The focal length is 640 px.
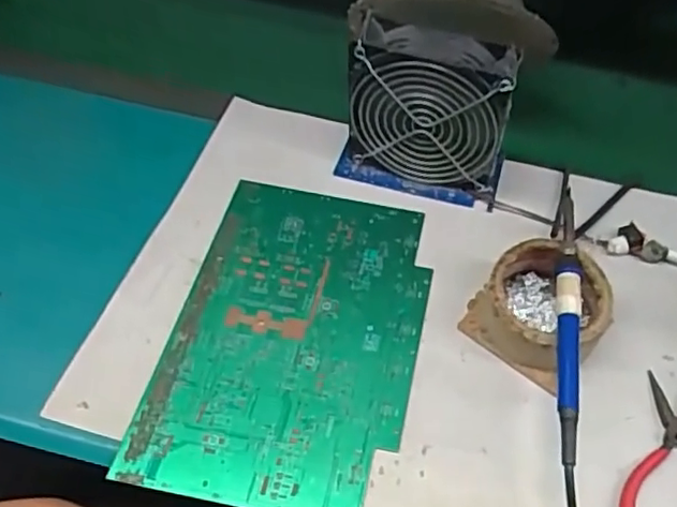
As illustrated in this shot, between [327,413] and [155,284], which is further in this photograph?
[155,284]

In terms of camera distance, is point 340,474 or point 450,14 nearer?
point 340,474

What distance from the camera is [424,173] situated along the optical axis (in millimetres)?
518

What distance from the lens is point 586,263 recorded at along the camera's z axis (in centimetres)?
42.6

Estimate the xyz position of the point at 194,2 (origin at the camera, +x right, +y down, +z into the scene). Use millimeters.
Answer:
(-142, -252, 678)

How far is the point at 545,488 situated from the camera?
384 mm

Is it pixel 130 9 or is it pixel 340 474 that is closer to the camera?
pixel 340 474

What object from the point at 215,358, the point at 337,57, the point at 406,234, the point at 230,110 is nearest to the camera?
the point at 215,358

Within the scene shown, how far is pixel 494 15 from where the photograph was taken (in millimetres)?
465

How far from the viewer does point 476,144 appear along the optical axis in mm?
482

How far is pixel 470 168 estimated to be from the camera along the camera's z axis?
503 mm

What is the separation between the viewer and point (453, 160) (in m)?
0.50

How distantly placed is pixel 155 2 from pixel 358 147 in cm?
30.8

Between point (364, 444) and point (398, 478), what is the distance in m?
0.03

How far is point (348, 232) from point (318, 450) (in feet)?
0.57

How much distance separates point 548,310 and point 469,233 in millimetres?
95

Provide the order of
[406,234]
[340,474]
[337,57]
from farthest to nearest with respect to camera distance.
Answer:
[337,57], [406,234], [340,474]

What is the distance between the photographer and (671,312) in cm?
45.6

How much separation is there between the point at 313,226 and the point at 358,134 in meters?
0.08

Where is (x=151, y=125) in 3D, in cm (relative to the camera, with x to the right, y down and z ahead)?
(-16.3, -11.2, 59.6)

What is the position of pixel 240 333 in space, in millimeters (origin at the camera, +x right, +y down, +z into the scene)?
(-67, 56, 454)

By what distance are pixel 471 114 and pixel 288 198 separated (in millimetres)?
160

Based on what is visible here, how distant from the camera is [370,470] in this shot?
1.303 feet
